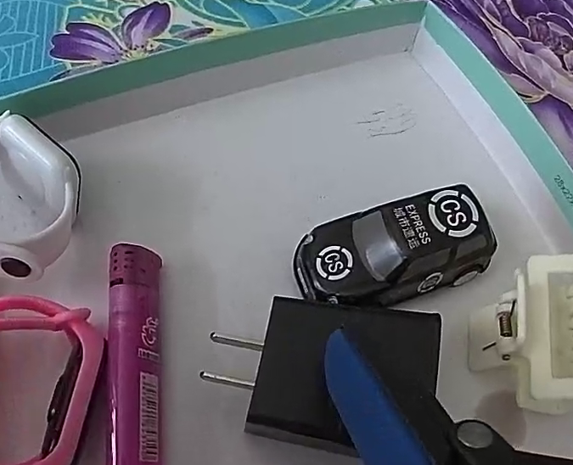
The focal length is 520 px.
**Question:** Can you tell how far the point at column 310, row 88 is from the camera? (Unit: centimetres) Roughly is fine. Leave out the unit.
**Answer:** 22

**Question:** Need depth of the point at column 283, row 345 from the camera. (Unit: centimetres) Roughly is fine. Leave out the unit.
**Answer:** 14

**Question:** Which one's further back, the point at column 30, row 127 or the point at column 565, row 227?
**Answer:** point at column 565, row 227

